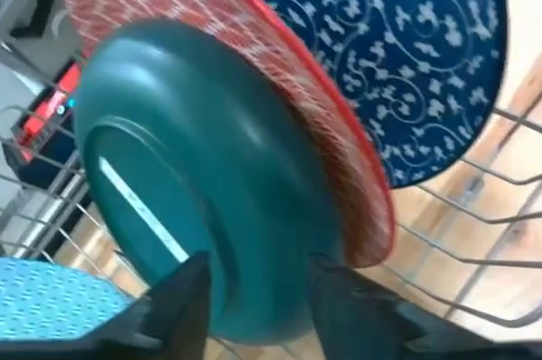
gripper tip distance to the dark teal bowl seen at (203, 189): 0.044 m
